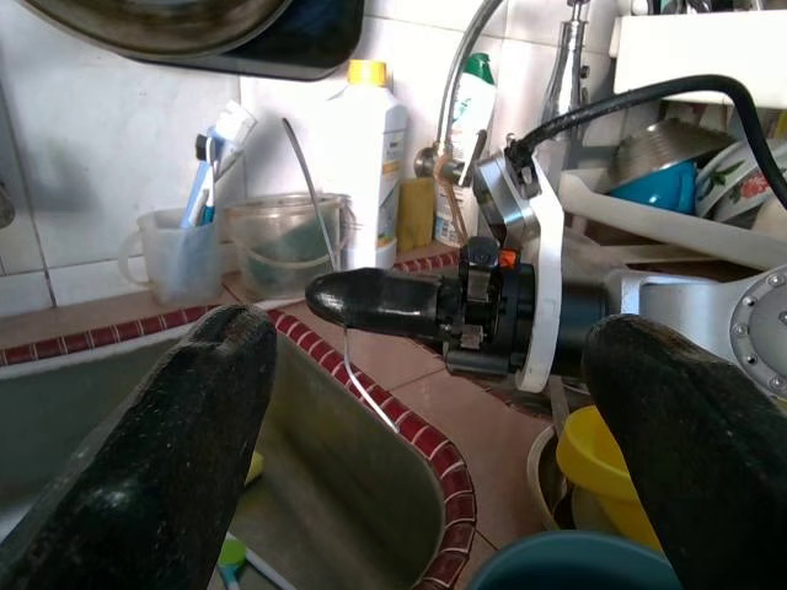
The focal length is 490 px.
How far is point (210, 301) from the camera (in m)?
0.469
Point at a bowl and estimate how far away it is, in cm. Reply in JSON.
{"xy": [592, 461], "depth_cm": 21.1}
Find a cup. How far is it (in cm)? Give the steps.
Location: (181, 257)
Edge pixels: (118, 257), (220, 257)
Apparent size = 220 - 118 = 102 px
Actual size ≈ 9.8 cm
Distance = focal length · actual size / apparent size = 490 · 9.8 / 102 = 47.1 cm
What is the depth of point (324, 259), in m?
0.474
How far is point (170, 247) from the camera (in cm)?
43.0
